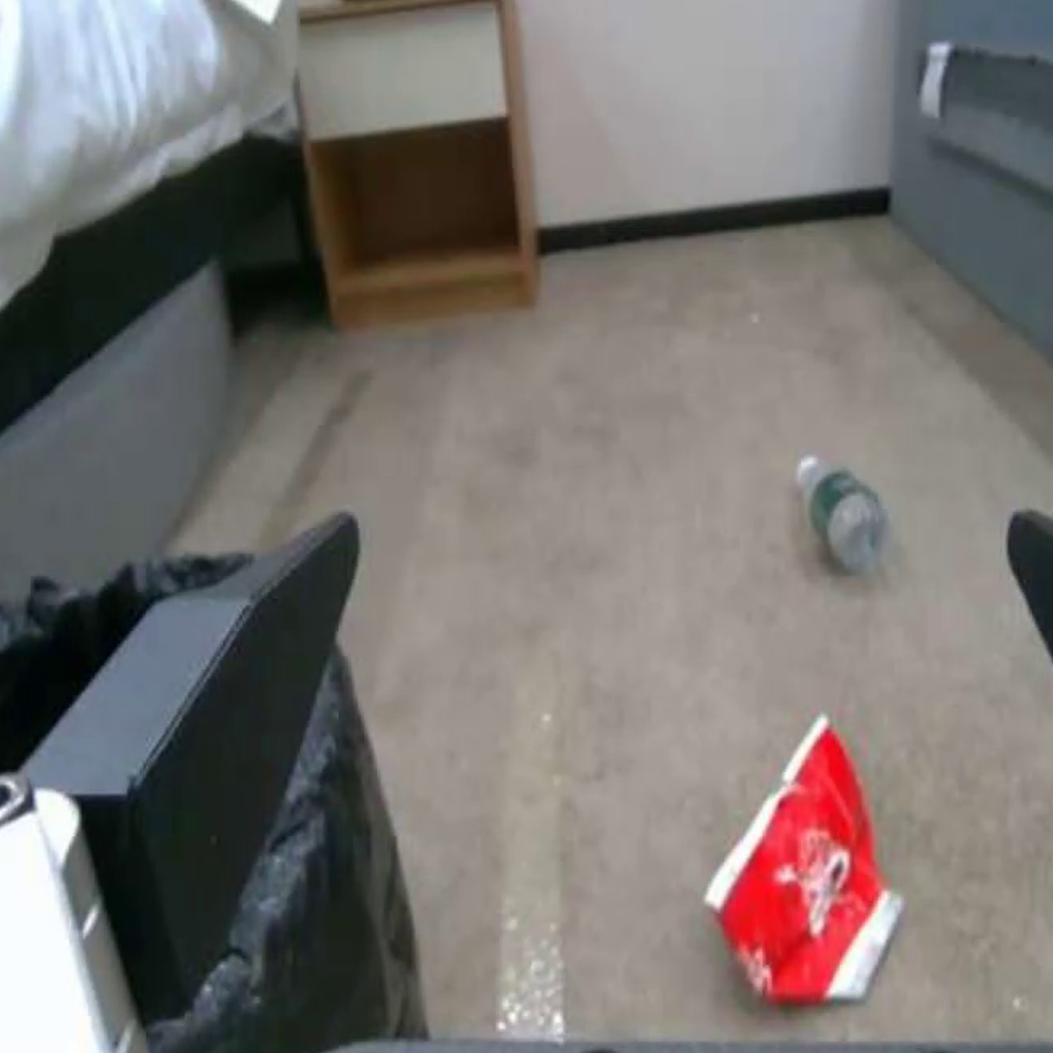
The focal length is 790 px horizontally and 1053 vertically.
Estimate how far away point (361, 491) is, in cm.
103.8
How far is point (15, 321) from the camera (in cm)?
75.6
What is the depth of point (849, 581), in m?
0.801
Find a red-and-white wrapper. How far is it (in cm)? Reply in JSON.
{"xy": [806, 886], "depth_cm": 49.4}
